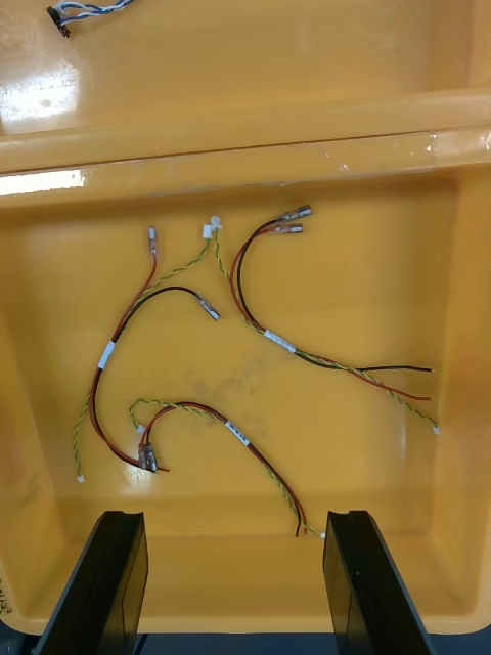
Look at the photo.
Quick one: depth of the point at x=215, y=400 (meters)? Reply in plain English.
The camera is 0.290 meters from the point at x=215, y=400.
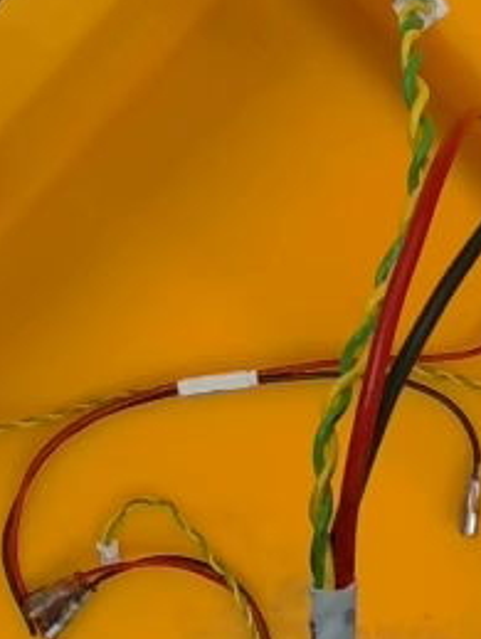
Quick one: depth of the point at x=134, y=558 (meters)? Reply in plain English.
The camera is 0.291 meters from the point at x=134, y=558.
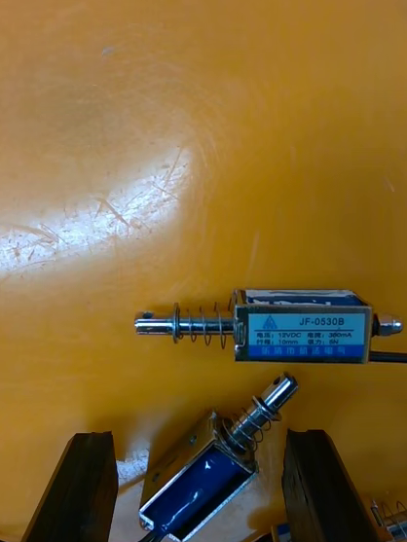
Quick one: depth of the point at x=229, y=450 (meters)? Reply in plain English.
The camera is 0.095 meters from the point at x=229, y=450.
